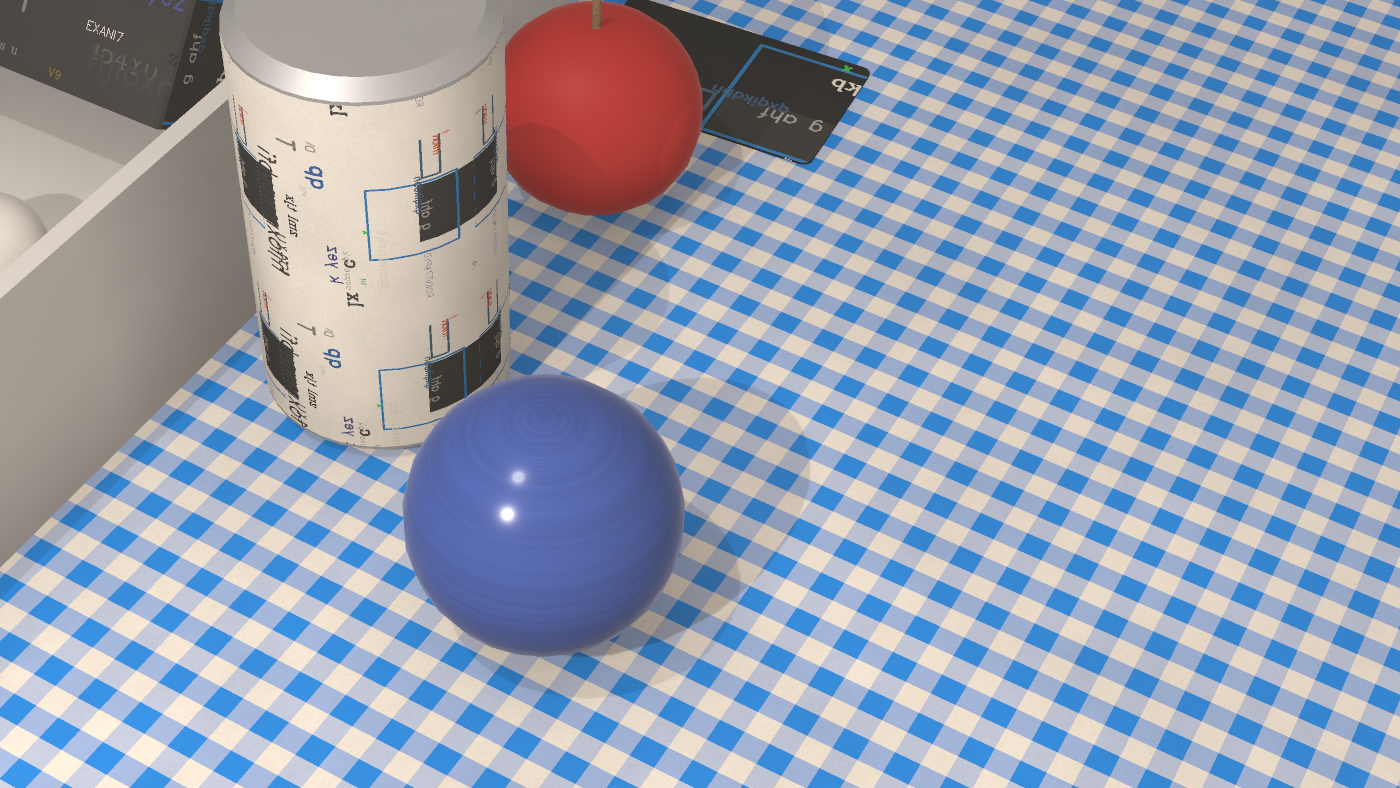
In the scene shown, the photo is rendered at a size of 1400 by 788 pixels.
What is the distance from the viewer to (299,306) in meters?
0.533

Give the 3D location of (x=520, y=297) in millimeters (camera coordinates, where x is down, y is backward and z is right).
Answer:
(-27, -613, -51)

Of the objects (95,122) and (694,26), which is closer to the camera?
(95,122)

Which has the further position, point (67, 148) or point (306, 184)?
point (67, 148)

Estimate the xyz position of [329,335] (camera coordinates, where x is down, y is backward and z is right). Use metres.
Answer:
(-0.015, -0.536, -0.092)

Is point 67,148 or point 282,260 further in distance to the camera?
point 67,148

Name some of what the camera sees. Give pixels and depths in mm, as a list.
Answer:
- can (373,206): 505 mm

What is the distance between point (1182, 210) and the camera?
654 mm

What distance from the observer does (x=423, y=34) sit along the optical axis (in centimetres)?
49.5

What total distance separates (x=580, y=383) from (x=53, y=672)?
0.144 metres

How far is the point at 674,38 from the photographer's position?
2.035 feet

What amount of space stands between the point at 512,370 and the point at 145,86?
129 mm

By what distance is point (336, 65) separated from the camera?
0.485m

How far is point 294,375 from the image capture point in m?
0.554

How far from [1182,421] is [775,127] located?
162 mm

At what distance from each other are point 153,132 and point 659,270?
16.1 centimetres

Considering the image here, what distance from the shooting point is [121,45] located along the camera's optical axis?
0.598 m

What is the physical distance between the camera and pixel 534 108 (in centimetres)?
60.1
